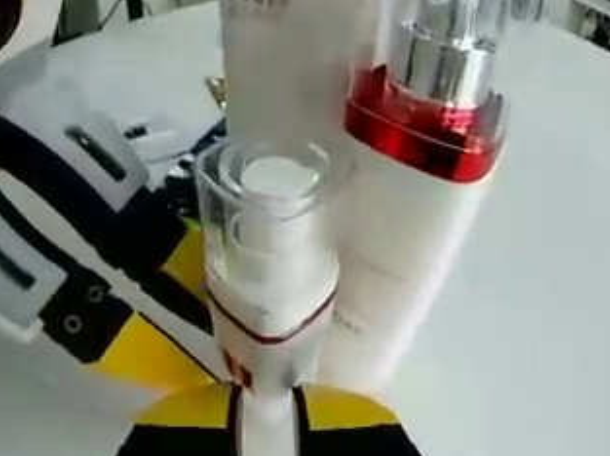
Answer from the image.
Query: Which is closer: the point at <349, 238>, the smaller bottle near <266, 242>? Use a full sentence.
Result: The point at <349, 238> and the smaller bottle near <266, 242> differ in depth, and the closer of them is the smaller bottle near <266, 242>.
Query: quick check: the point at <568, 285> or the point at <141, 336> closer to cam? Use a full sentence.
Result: Looking at the point at <568, 285> and the point at <141, 336>, what sits nearer the lens is the point at <141, 336>.
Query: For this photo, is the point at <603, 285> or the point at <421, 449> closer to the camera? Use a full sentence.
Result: Of the point at <421, 449> and the point at <603, 285>, the one nearer the lens is the point at <421, 449>.
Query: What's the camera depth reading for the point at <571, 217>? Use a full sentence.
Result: The estimated depth of the point at <571, 217> from the camera is 10.4 in.
